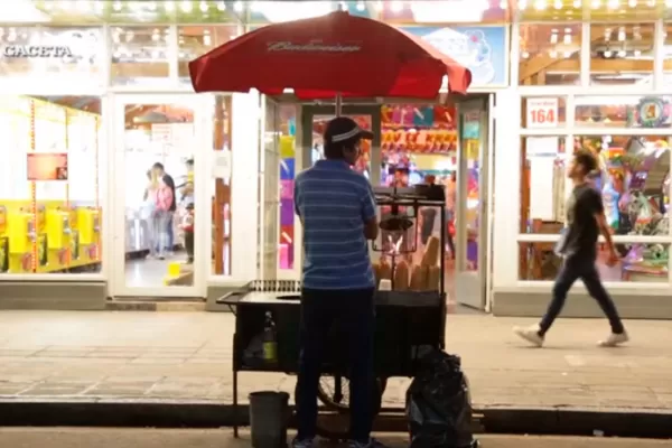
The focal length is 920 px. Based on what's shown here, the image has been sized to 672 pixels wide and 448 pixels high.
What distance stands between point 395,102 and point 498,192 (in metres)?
1.72

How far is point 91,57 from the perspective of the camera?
10.7 m

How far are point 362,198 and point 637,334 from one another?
200 inches

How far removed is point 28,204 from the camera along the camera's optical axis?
10.9m

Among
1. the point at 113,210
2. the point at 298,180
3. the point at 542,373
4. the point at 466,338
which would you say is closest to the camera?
the point at 298,180

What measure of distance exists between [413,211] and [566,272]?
2.74 m

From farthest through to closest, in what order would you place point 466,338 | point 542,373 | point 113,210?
point 113,210 → point 466,338 → point 542,373

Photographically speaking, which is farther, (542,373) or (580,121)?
(580,121)

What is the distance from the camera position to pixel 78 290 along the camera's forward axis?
35.1ft

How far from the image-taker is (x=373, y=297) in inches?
216

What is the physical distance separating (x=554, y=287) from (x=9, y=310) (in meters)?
6.21

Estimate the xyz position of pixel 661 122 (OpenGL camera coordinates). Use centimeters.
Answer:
(360, 112, -1020)

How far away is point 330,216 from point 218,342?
3813 mm

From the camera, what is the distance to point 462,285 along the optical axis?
1116 centimetres

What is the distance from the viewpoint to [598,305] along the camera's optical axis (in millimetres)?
9445

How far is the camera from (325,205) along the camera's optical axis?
541 cm

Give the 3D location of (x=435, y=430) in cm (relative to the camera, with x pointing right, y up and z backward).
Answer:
(58, -122, -545)

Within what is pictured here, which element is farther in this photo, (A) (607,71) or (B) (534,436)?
(A) (607,71)

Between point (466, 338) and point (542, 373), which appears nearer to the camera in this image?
point (542, 373)

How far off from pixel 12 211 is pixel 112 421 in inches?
200

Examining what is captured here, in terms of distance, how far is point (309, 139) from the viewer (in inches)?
442

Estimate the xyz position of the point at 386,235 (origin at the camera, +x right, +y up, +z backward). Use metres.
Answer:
(0.37, -0.09, -6.73)

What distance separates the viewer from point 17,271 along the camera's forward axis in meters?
10.9
